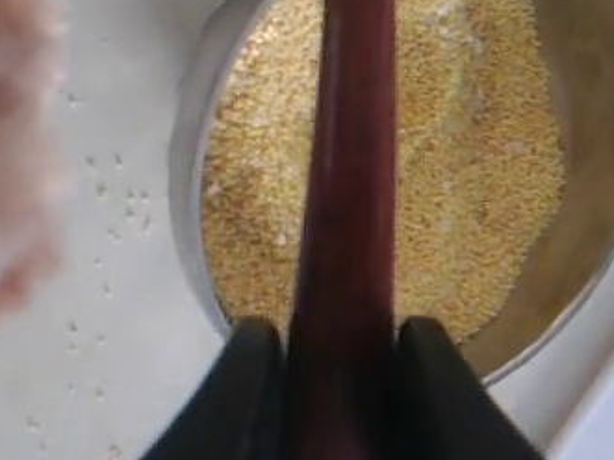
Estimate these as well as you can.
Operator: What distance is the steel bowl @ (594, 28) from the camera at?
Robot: It's about 25.1 centimetres away.
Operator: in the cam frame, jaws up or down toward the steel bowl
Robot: The gripper should go up.
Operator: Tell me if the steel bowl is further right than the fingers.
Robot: Yes.
